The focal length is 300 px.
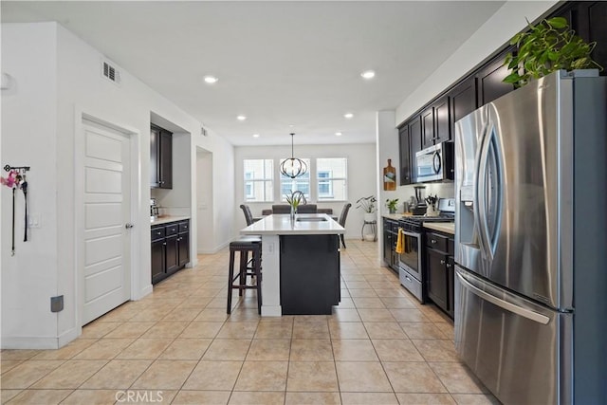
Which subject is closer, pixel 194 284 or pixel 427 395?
pixel 427 395

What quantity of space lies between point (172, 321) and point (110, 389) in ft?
3.57

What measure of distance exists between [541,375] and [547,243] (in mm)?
601

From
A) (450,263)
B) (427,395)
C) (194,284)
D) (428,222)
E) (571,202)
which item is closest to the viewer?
(571,202)

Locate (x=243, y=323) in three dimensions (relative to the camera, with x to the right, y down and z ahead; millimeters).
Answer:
(-585, 1178, 2934)

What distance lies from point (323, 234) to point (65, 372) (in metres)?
2.29

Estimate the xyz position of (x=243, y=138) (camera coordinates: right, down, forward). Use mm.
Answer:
(-1512, -1619, 7586)

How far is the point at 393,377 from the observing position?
2.04 meters

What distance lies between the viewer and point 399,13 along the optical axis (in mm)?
2436

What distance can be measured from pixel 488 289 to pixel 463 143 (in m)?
0.96

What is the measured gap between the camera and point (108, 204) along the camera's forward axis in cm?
323

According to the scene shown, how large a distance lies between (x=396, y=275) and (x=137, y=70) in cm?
434

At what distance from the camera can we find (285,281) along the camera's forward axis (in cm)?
313

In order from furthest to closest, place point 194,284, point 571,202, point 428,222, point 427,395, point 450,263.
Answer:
point 194,284 > point 428,222 > point 450,263 > point 427,395 > point 571,202

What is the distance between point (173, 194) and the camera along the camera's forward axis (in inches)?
210

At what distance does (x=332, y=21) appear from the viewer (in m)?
2.52

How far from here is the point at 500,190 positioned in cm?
161

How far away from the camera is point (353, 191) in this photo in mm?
8727

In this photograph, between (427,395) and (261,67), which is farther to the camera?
(261,67)

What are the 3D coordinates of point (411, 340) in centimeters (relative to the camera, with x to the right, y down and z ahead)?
(91, 117, 257)

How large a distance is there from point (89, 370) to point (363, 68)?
3783 mm

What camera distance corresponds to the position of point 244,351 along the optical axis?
240 centimetres
